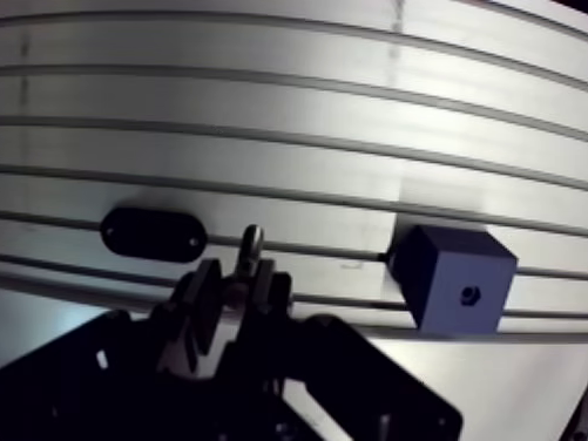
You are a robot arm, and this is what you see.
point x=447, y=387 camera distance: 0.45 m
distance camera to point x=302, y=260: 0.42 m
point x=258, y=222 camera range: 0.41 m
